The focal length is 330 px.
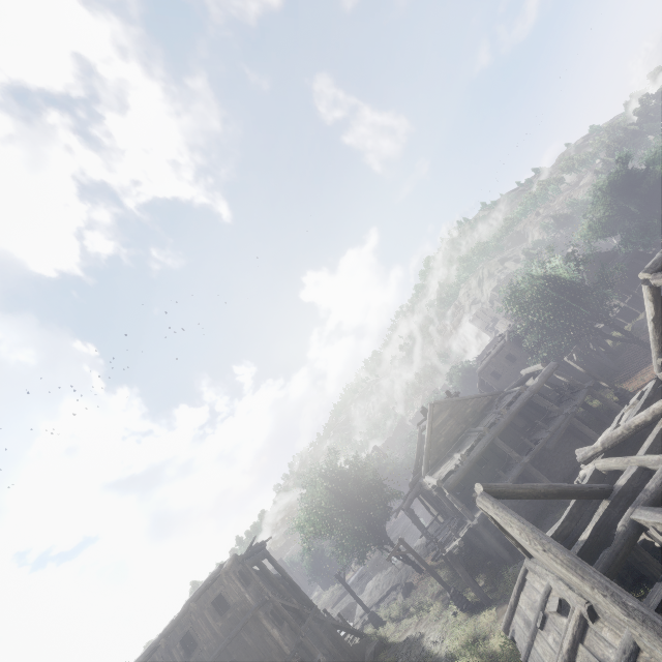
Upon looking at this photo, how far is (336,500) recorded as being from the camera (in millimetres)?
31234

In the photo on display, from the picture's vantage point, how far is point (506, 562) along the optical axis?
17.9 metres

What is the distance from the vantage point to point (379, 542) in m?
29.6

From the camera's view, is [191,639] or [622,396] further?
[622,396]

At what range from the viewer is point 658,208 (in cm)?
3288

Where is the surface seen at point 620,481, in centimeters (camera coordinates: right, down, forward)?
(925, 481, 1059)

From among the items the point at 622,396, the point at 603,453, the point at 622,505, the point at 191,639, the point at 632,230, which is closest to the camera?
the point at 622,505

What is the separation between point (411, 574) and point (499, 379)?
21467 mm

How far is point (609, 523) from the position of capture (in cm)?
1001

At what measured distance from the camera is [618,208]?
34.7 meters

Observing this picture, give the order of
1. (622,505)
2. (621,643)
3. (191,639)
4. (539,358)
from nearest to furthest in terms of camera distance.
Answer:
(621,643) < (622,505) < (191,639) < (539,358)

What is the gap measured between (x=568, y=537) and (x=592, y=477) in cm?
239

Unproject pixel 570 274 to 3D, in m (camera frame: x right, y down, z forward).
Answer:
(18.55, -4.37, 25.64)

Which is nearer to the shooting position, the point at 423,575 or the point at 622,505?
the point at 622,505

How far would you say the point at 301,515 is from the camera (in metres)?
28.9

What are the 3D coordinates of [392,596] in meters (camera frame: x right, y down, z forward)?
(5.64, 24.32, 30.34)

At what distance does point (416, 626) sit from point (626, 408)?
18.2m

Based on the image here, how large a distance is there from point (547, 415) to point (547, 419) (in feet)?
1.70

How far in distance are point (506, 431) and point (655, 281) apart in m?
15.1

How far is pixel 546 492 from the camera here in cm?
1007

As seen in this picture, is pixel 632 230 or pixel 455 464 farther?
pixel 632 230

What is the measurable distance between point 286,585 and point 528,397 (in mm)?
24966

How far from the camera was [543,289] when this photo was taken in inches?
1158
